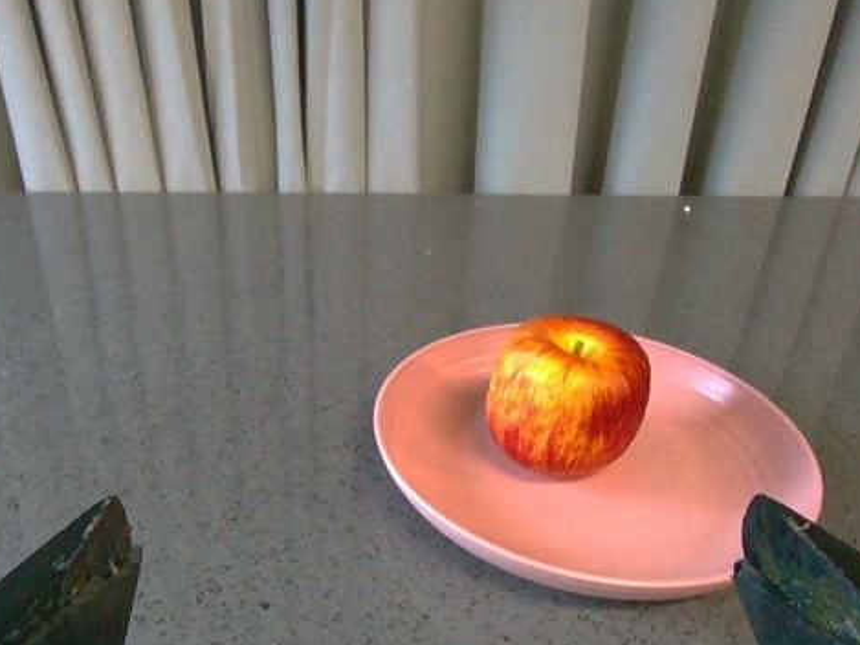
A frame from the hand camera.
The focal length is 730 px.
If the end effector travels 9.3 inches straight along where it's pointed, does it stop short of the apple? nope
Do we move right or left to line up with the apple? right
Estimate the left/right move needed to align the gripper with the plate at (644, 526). 4.5 inches right
What is the remaining forward travel for the fingers to reach the plate? 6.1 inches
Which way in the onboard image, up or down, gets the tool pointing at the plate? down
